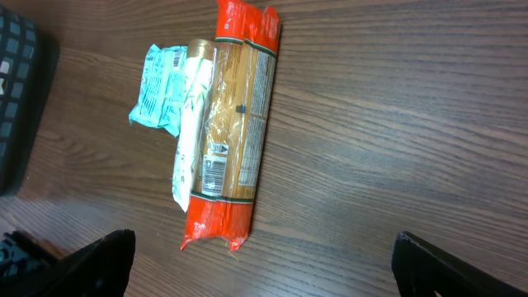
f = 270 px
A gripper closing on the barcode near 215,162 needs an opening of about 2.3 cm.
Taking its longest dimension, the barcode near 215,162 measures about 4.3 cm.
